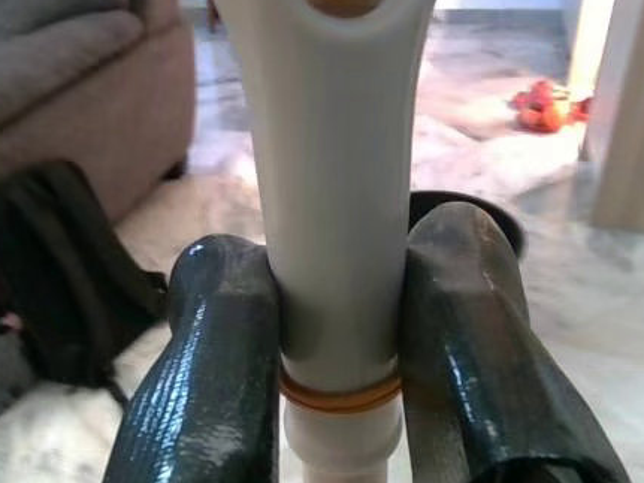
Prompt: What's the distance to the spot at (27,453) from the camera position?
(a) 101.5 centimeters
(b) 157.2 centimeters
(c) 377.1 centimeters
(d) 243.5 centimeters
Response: a

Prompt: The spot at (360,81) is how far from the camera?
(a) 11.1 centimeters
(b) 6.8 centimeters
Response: b

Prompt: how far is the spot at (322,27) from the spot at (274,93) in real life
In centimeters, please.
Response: 1.0 centimeters

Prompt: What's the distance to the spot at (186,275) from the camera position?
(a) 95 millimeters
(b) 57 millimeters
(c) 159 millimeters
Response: a

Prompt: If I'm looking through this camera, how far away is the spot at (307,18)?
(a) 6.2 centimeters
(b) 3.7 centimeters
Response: a

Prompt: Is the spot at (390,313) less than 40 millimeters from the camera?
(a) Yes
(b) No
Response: b

